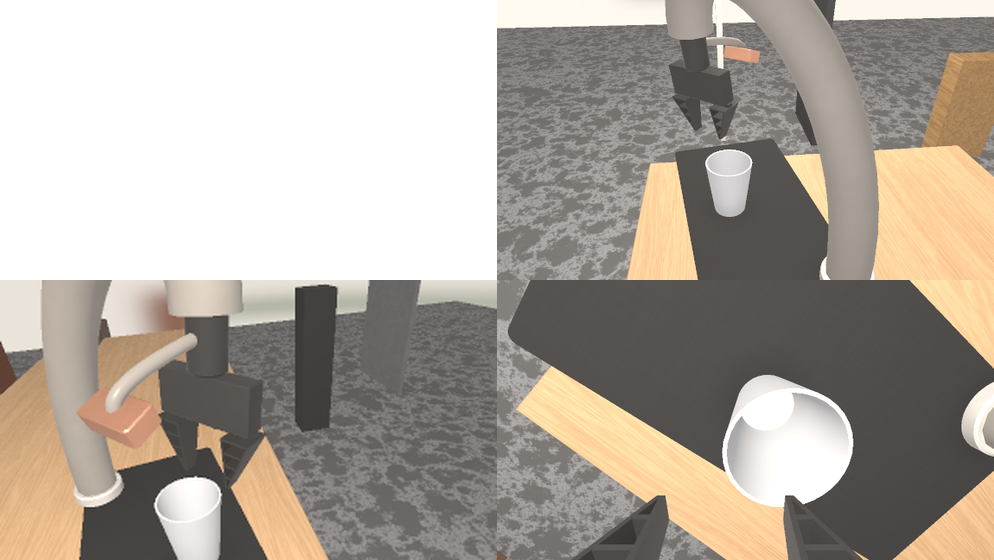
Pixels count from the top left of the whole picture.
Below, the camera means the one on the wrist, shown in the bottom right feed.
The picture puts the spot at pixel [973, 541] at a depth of 0.390 m.
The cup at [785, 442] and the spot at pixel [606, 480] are 1.033 m apart.
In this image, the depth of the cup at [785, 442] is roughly 0.278 m.
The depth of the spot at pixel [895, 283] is 0.266 m.
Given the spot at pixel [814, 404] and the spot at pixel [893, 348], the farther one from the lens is the spot at pixel [893, 348].
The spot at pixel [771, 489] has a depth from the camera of 0.221 m.
